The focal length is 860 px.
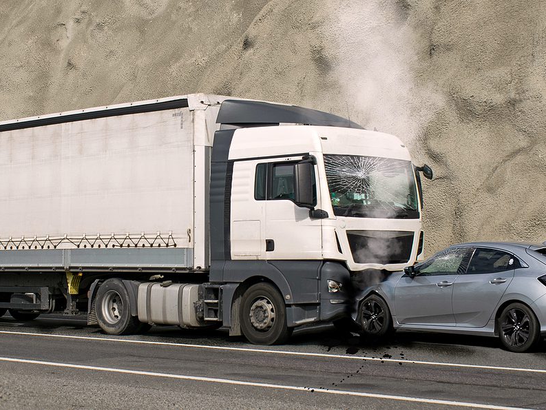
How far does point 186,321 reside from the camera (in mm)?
14335

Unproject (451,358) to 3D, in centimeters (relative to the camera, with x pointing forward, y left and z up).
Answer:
(1143, -238, -205)

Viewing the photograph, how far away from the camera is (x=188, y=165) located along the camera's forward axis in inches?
558

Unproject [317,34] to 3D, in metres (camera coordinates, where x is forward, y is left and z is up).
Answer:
(37.16, -1.93, 7.35)

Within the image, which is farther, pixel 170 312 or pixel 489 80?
pixel 489 80

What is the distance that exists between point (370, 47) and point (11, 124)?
62.8ft

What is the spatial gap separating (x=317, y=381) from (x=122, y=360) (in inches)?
129

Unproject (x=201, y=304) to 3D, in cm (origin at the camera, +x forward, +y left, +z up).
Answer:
(1428, 119, -166)

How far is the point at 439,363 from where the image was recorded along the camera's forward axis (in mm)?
10931

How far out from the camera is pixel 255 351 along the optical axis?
1260cm

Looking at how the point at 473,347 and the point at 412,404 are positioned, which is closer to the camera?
the point at 412,404

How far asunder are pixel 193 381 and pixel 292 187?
167 inches

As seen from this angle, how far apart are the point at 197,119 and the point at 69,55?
42.2 metres

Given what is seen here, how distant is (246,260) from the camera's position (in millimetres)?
13578

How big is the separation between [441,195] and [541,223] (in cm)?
408

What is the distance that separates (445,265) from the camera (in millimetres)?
13048

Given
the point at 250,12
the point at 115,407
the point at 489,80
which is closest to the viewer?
the point at 115,407

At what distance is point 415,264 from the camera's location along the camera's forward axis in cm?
1411

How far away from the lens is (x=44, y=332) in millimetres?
16222

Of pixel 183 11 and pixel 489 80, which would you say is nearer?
pixel 489 80

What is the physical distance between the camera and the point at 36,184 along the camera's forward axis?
54.7 ft

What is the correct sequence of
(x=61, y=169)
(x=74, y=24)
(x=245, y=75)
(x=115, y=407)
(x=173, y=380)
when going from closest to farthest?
(x=115, y=407) < (x=173, y=380) < (x=61, y=169) < (x=245, y=75) < (x=74, y=24)

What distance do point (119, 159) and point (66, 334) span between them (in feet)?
11.0
